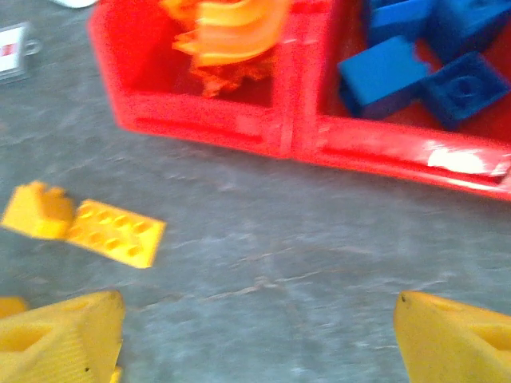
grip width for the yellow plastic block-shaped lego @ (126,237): 1.3 in
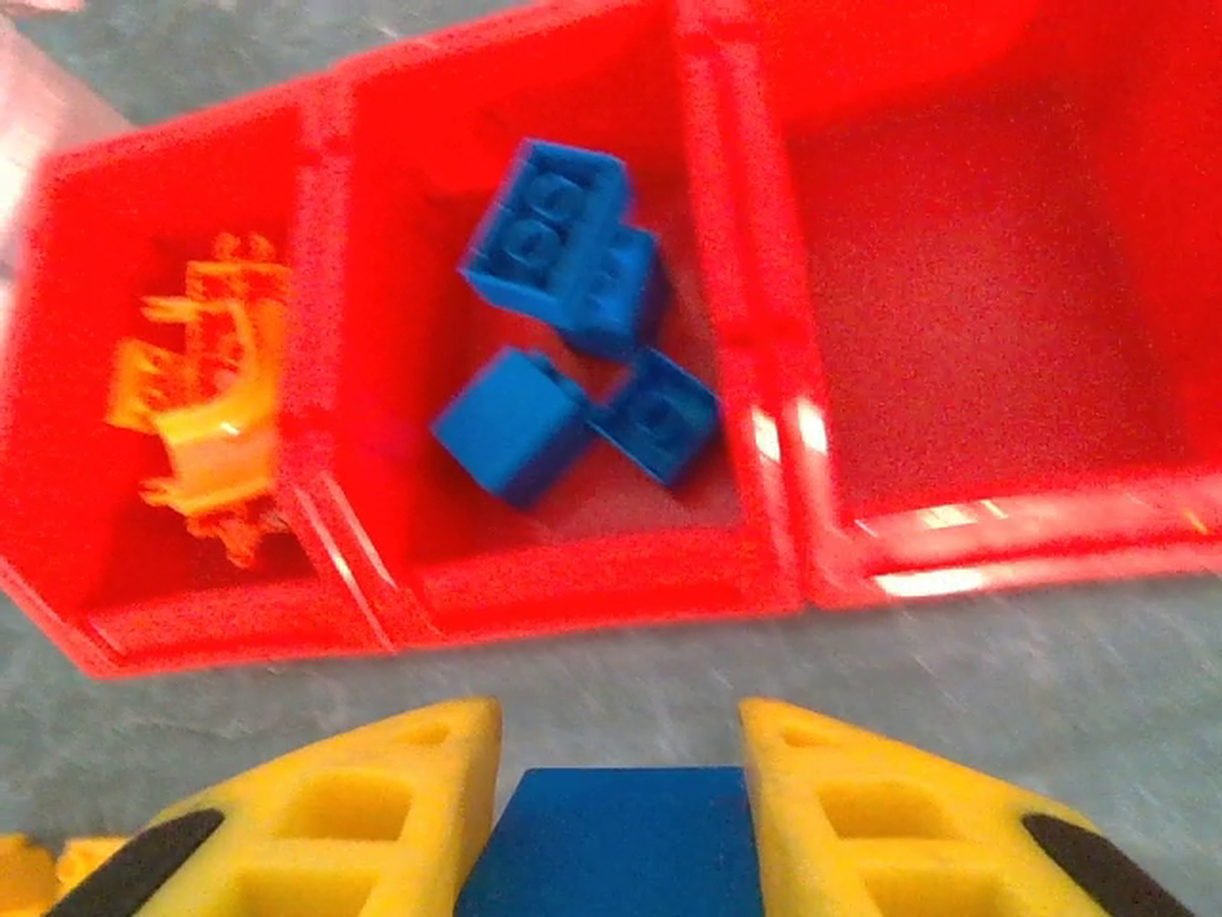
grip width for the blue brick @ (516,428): 1.6 in
